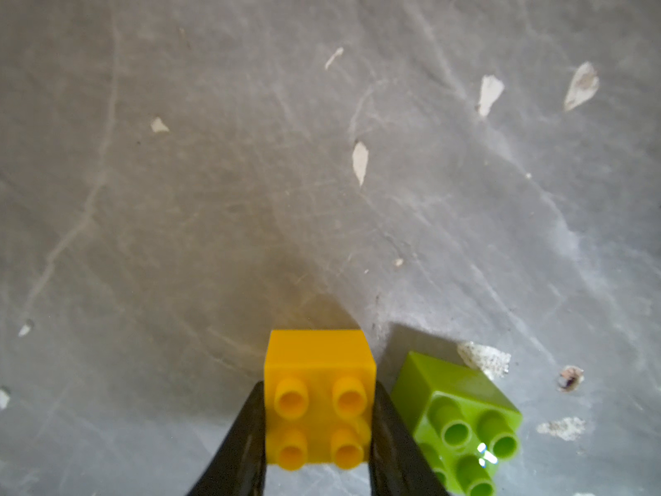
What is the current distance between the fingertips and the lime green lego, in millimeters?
45

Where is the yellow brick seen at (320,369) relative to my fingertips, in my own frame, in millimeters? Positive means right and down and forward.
[2, -22, -7]

